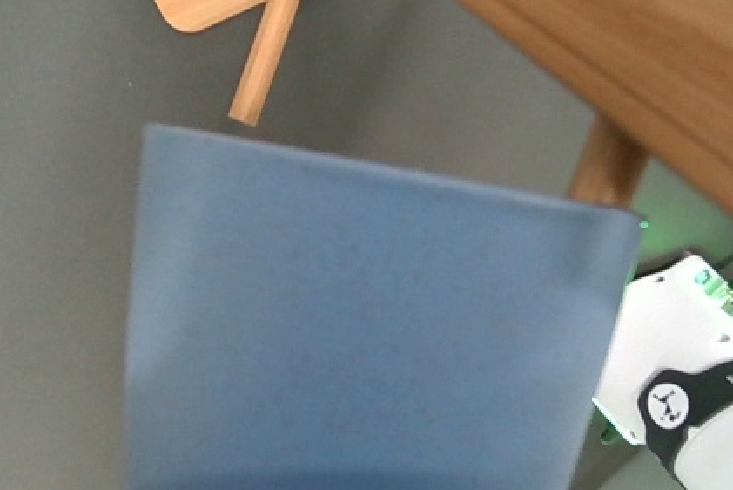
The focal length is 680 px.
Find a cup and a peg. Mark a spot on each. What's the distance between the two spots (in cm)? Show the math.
Cup: at (354, 414), depth ≈ 8.4 cm
Peg: at (277, 30), depth ≈ 22.4 cm
Difference in the image plane ≈ 10.0 cm
Depth difference = 22.4 - 8.4 = 14.0 cm
Straight-line distance = sqrt(difference in the image plane^2 + depth difference^2) = sqrt(10.0^2 + 14.0^2) = 17.2 cm
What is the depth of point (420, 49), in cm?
41.3
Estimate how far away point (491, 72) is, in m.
0.439
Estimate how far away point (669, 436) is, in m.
0.542
